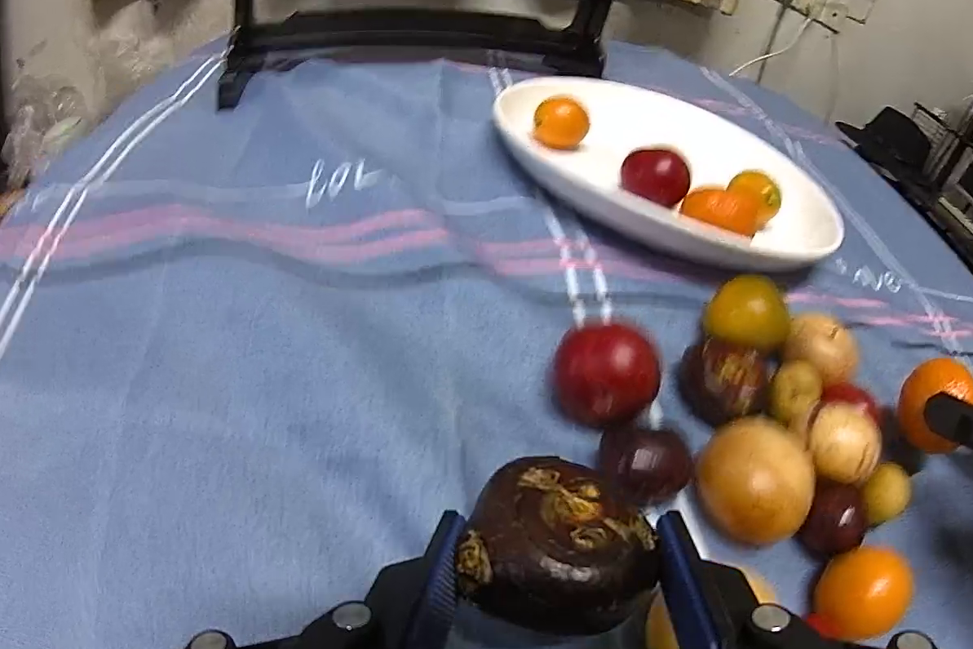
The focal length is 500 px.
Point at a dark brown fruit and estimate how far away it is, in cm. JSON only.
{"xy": [560, 557], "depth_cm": 10.1}
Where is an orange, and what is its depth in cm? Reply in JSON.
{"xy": [922, 391], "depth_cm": 18.7}
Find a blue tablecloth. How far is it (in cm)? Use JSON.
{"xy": [193, 406], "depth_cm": 14.3}
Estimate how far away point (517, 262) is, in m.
0.23
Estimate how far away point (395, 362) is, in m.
0.18
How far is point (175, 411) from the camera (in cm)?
13.9
